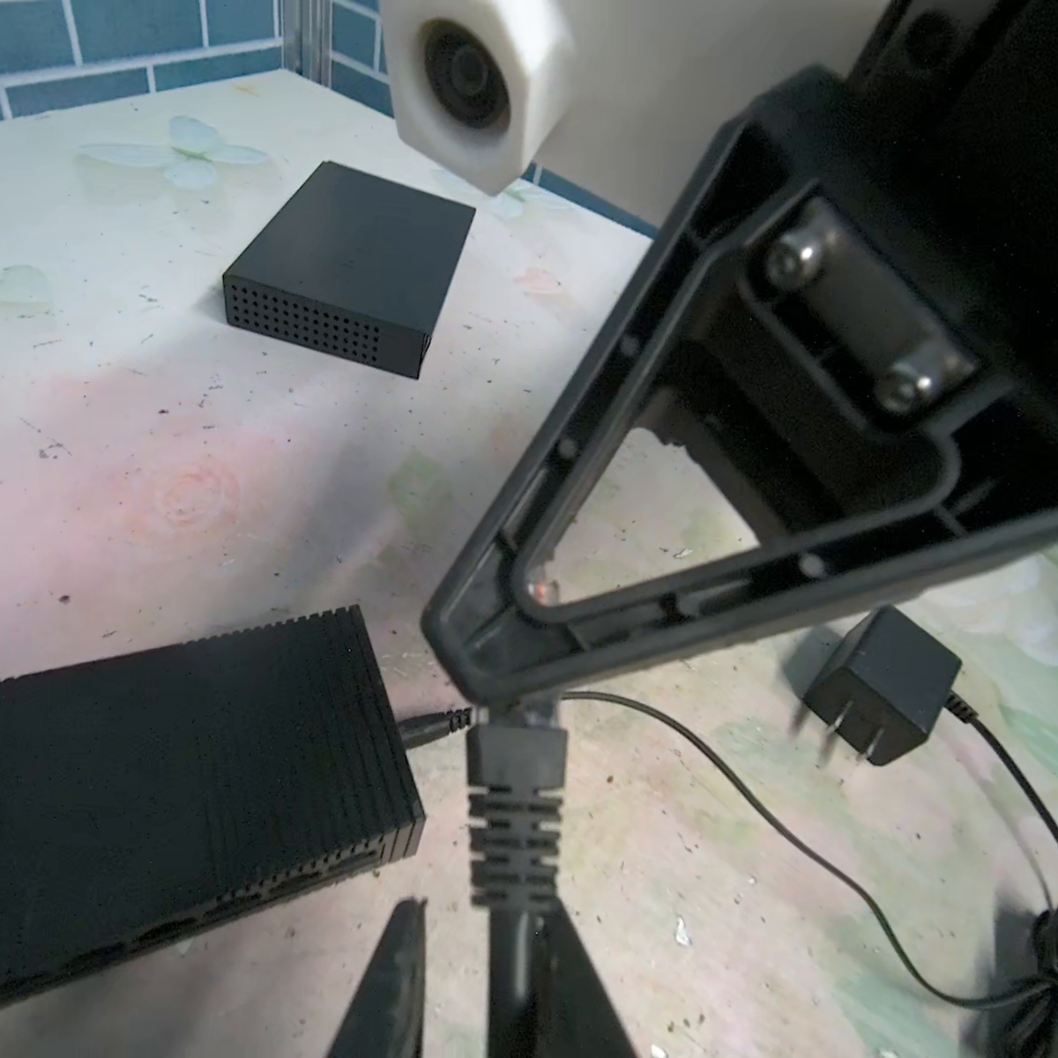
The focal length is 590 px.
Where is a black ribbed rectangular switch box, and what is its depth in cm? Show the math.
Location: (339, 277)
Edges: (258, 236), (445, 296)
Size in pixels = √((445 - 258)² + (296 - 236)²) = 196 px
True size ≈ 10.2 cm
Depth = focal length · true size / size in pixels = 590 · 10.2 / 196 = 30.7 cm
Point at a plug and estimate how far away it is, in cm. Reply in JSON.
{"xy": [880, 689], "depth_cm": 21.4}
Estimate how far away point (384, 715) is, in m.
0.165
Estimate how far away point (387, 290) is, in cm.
30.5
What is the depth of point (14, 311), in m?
0.274
